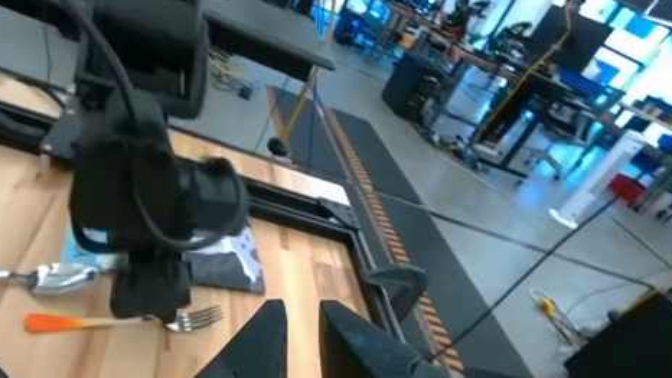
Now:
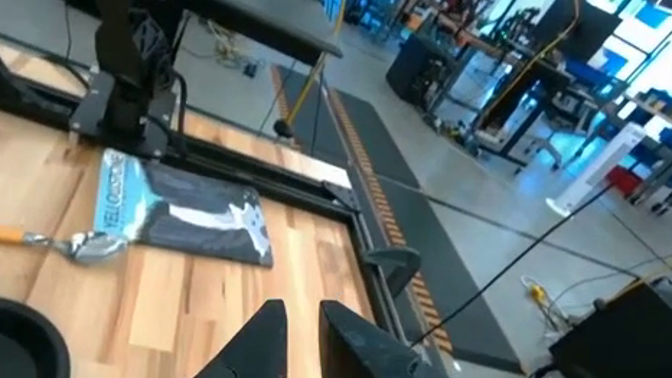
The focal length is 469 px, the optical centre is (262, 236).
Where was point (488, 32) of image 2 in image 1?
[480, 47]
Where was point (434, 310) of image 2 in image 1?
[443, 329]
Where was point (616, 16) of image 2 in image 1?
[607, 26]
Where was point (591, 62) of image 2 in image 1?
[585, 73]
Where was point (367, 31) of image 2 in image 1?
[360, 50]
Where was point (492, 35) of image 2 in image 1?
[485, 49]
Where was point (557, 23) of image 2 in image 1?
[549, 36]
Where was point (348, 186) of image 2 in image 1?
[345, 203]
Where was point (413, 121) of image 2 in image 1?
[410, 138]
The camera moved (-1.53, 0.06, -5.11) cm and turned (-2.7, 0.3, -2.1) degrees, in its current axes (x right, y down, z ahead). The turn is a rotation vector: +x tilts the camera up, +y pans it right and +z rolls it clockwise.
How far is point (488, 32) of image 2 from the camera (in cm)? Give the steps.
In image 1: (480, 47)
Lens distortion: small
Corrected for the turn = (480, 47) rotated by (2.7, -0.3, 2.1) degrees = (489, 30)
Parallax in y = 30 − 32 = -2 px, too small to triangulate
Depth by eye ≈ 455.6 cm
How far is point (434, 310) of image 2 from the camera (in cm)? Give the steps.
In image 1: (443, 329)
Lens distortion: small
Corrected for the turn = (443, 329) rotated by (2.7, -0.3, 2.1) degrees = (436, 313)
Parallax in y = 313 − 310 = 3 px, too small to triangulate
Depth by eye ≈ 221.1 cm
